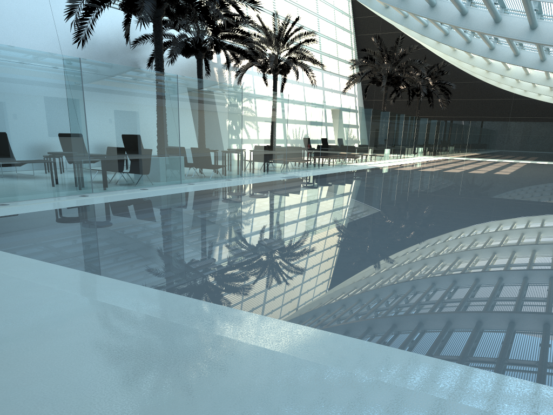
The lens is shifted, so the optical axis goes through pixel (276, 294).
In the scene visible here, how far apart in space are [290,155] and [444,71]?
2309 centimetres

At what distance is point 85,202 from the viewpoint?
9115mm

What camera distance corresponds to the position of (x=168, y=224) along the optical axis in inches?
289

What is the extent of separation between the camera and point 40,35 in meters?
15.4

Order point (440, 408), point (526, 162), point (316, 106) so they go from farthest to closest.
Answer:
point (526, 162) > point (316, 106) > point (440, 408)

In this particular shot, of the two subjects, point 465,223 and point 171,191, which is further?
point 171,191

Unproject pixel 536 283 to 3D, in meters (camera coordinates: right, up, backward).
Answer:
(2.68, 0.12, -4.86)

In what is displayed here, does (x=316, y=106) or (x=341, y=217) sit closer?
(x=341, y=217)

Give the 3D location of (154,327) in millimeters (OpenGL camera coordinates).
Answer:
(-876, -230, -3387)

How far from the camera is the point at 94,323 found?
3.41 meters

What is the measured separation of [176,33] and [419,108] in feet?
76.9

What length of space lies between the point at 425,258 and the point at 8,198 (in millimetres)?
7431

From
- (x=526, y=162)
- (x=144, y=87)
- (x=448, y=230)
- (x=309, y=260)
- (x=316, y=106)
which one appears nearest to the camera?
(x=309, y=260)

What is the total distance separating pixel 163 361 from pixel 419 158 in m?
33.1

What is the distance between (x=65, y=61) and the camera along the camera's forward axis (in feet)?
29.8

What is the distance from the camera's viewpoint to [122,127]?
34.5 feet

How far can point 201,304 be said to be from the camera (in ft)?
13.0

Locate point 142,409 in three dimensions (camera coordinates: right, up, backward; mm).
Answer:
(-679, -580, -2383)

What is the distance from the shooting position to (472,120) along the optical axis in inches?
1417

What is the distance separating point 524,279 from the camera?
5014 mm

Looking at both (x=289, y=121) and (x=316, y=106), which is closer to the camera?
(x=289, y=121)

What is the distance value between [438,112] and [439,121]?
184 cm

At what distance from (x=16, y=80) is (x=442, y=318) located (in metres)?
8.48
